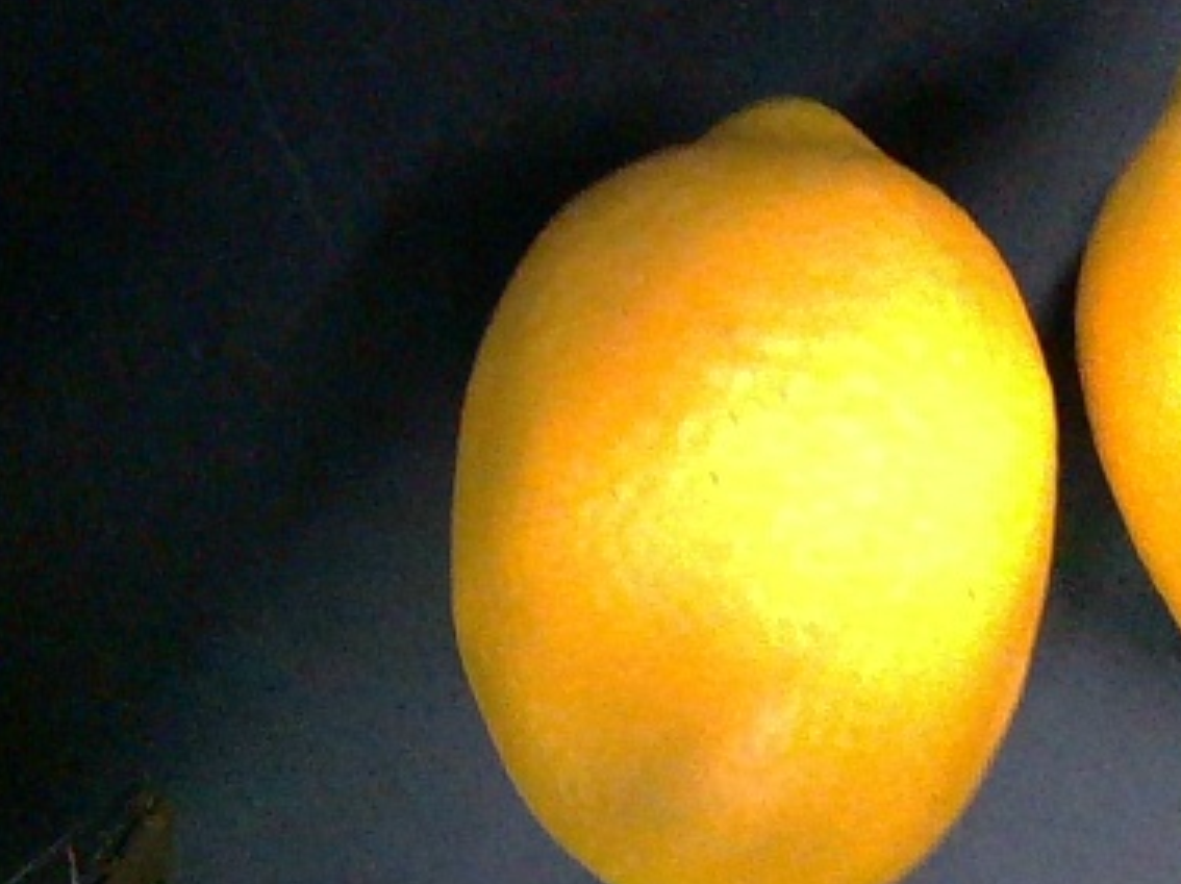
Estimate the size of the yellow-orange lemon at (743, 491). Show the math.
Physical size ≈ 7.3 cm
Edges: (596, 186), (923, 861)
Size in pixels = √((923 - 596)² + (861 - 186)²) = 750 px
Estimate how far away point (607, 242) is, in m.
0.116
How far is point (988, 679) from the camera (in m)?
0.113
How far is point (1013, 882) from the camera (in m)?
0.161
